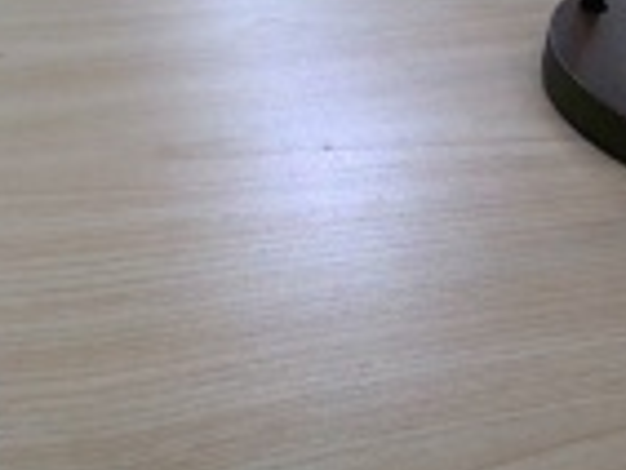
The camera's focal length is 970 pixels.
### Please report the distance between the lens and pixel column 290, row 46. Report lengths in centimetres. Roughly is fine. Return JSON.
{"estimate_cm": 27}

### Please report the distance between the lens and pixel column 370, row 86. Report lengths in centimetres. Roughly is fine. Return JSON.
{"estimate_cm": 25}

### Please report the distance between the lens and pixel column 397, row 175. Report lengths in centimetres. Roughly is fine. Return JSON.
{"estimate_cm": 22}

